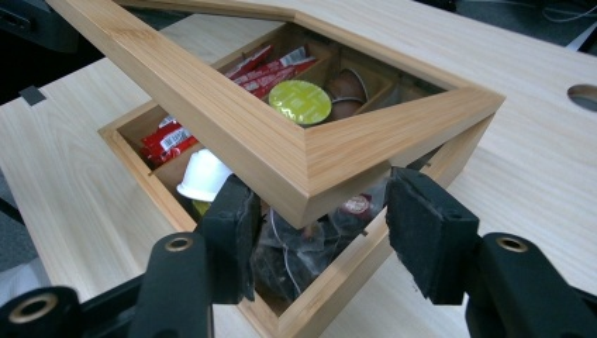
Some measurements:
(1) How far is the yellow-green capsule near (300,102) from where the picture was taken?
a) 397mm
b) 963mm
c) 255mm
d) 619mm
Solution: c) 255mm
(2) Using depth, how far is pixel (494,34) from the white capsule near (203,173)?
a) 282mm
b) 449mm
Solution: b) 449mm
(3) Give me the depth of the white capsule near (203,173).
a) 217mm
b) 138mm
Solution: a) 217mm
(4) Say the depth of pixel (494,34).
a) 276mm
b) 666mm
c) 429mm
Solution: c) 429mm
